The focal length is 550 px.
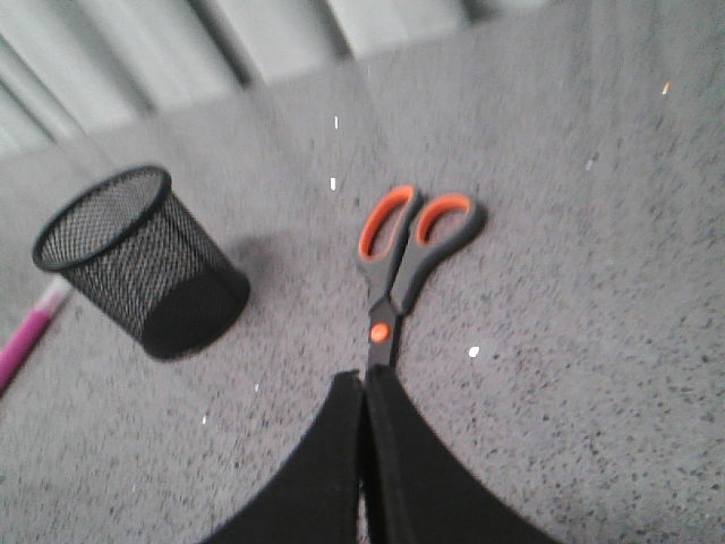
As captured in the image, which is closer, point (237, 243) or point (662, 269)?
point (662, 269)

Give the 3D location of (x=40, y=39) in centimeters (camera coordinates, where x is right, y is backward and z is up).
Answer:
(-39.7, -68.0, 26.9)

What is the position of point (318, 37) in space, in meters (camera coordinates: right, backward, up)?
(-0.053, -0.619, 0.247)

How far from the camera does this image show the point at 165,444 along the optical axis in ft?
1.01

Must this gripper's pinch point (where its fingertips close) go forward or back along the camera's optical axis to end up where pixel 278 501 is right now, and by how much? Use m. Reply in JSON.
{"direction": "back", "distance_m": 0.048}

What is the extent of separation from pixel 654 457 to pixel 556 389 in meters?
0.04

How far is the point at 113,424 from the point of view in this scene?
335 millimetres

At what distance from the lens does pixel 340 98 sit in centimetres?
54.0

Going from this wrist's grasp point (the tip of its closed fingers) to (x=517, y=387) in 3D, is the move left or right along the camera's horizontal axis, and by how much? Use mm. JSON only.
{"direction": "right", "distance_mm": 66}

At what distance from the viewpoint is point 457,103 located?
0.45 metres

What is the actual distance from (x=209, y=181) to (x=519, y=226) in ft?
1.04

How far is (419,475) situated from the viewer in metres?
0.07

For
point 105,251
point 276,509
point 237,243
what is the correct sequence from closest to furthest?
point 276,509, point 105,251, point 237,243

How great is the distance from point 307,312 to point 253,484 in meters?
0.10

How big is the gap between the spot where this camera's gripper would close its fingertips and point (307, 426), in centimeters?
17.1

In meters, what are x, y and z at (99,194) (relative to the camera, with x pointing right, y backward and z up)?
(-0.169, -0.354, 0.042)

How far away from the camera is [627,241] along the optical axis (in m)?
0.28

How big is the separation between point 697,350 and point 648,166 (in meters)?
0.12

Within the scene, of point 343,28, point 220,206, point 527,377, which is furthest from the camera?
point 343,28

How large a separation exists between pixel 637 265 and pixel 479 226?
0.09 m

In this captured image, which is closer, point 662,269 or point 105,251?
point 662,269

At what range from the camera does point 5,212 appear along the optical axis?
2.192ft

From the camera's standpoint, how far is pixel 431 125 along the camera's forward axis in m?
0.44

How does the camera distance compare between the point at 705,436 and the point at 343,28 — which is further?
the point at 343,28

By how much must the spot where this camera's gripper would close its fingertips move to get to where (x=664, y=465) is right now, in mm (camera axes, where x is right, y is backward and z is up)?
(107, -84, -42)

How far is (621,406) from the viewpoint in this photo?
8.77 inches

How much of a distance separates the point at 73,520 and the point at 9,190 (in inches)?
22.35
